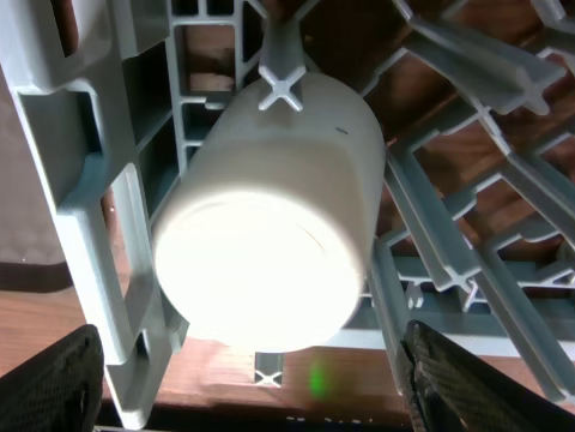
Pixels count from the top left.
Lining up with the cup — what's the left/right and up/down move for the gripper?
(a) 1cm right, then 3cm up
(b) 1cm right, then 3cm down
a
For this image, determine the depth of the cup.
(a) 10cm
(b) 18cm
a
